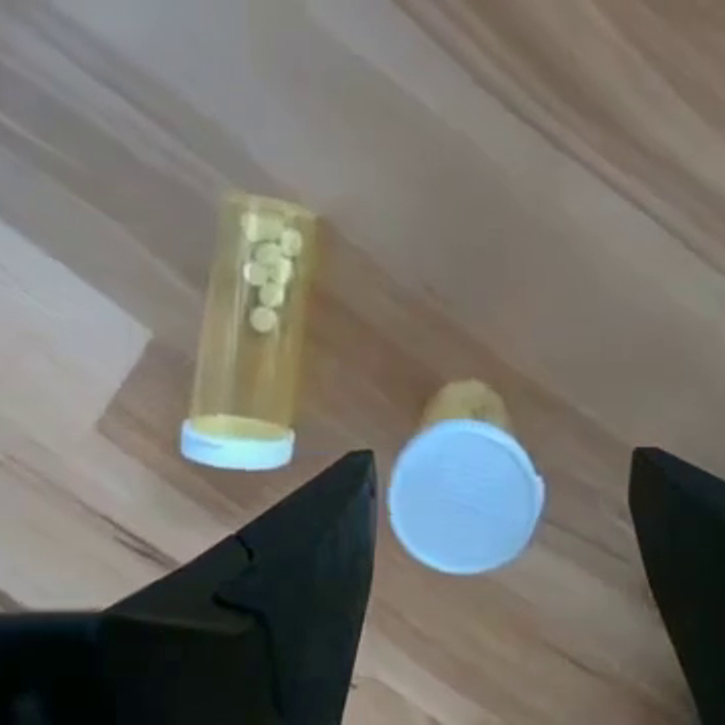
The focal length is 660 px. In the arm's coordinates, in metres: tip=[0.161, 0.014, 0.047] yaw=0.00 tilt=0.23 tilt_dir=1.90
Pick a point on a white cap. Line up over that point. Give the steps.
White cap: at (468, 494)
Going straight down, the gripper lands at: (516, 469)
Offset right in the image ≈ -0.008 m
Offset up in the image ≈ -0.004 m
Image right, in the arm's axes = (cos(yaw), sin(yaw)) = (cos(0.00), sin(0.00)) = (1.000, 0.000)
Image up, in the arm's axes = (-sin(yaw), cos(yaw)) = (0.000, 1.000)
Move = offset right · image right + offset up · image up = -0.008 · (1.000, 0.000) + (-0.004) · (0.000, 1.000) = (-0.008, -0.004) m
Target = tip + move = (0.161, 0.014) + (-0.008, -0.004) = (0.153, 0.010) m
Distance to move = √((-0.008)² + (-0.004)²) = 0.009 m
Lined up before the move (within 0.02 m)? 0.009 < 0.02, so yes
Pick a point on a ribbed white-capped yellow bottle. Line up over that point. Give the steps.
Ribbed white-capped yellow bottle: at (240, 425)
Going straight down, the gripper lands at: (516, 469)
Offset right in the image ≈ -0.067 m
Offset up in the image ≈ -0.005 m (as if seen from straight overhead; perspective puts the point's pixel above the landing spot)
Image right, in the arm's axes = (cos(yaw), sin(yaw)) = (cos(0.00), sin(0.00)) = (1.000, 0.000)
Image up, in the arm's axes = (-sin(yaw), cos(yaw)) = (0.000, 1.000)
Move = offset right · image right + offset up · image up = -0.067 · (1.000, 0.000) + (-0.005) · (0.000, 1.000) = (-0.067, -0.005) m
Target = tip + move = (0.161, 0.014) + (-0.067, -0.005) = (0.094, 0.009) m
Distance to move = √((-0.067)² + (-0.005)²) = 0.067 m
Lined up before the move (within 0.02 m)? 0.067 ≥ 0.02, so no
